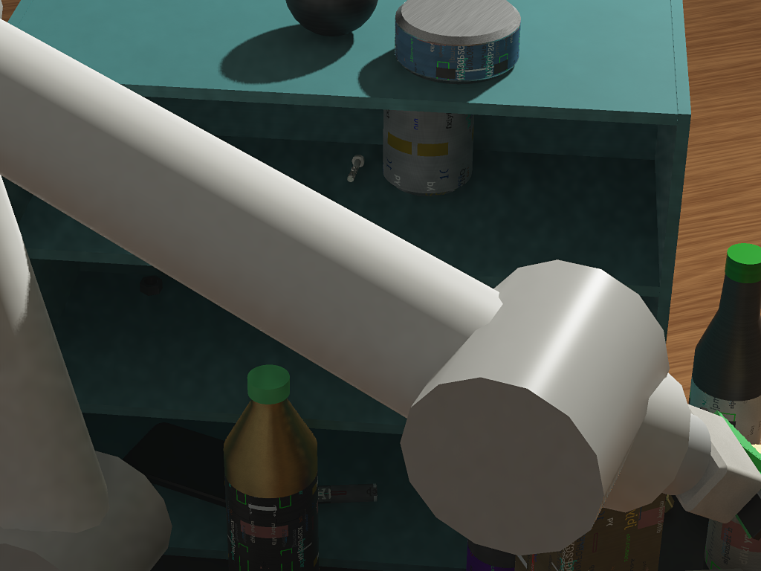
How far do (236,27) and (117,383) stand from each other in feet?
0.955

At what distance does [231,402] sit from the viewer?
1.427 metres

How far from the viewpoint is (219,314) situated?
1.525 m

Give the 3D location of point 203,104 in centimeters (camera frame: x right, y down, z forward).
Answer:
(-13.7, -14.0, 148.0)

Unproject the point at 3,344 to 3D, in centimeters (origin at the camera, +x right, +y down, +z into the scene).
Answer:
(-24.3, 3.8, 123.2)

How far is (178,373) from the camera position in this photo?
4.781ft

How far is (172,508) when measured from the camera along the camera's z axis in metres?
1.532

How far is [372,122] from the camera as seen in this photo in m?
1.474

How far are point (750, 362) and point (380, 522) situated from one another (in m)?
0.317

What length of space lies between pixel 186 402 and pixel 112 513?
12.9 centimetres

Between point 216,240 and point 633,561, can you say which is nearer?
point 216,240

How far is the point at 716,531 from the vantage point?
141.5cm

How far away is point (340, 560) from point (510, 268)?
0.295 metres

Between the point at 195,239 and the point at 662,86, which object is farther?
the point at 662,86

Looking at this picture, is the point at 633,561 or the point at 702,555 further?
the point at 702,555

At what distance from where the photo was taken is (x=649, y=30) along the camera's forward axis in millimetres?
1350

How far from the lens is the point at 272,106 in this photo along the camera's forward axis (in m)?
1.475
